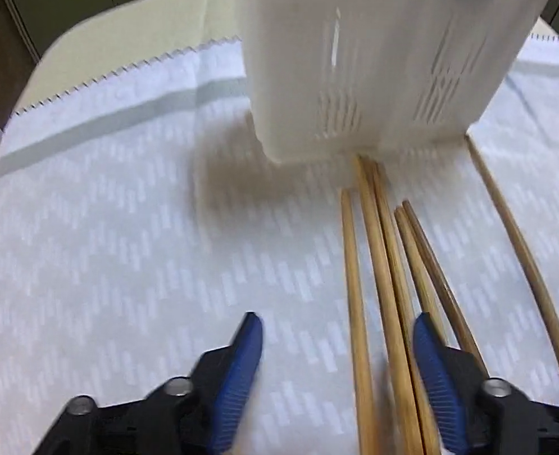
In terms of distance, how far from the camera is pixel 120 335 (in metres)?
0.158

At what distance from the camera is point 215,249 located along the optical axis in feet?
0.573

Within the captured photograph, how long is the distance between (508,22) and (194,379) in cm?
18.3

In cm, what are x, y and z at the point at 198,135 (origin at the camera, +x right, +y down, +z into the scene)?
(-5.2, -5.7, 20.9)

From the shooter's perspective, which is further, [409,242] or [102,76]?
[102,76]

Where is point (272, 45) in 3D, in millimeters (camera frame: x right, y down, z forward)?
(-5, -69, 119)

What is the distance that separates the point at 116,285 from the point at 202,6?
0.274 metres

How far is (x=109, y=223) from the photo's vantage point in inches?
7.34

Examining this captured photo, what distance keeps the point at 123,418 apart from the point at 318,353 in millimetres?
96

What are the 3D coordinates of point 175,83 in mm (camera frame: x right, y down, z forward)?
(-80, -106, 234)

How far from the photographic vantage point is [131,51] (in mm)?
263

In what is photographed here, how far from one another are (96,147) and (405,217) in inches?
8.07

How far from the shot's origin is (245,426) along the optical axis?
0.137 meters

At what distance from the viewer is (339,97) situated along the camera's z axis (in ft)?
0.494

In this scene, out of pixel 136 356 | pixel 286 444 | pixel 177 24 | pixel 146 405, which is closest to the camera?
pixel 146 405

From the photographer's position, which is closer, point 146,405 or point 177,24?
point 146,405

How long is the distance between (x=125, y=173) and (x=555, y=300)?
269 mm

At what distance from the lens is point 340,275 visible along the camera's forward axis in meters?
0.164

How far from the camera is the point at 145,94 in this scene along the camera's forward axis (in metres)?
0.232

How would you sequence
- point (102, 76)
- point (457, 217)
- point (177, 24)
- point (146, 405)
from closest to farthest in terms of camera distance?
point (146, 405), point (457, 217), point (102, 76), point (177, 24)

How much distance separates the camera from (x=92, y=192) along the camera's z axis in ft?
0.646

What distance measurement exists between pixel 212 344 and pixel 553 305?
7.25 inches
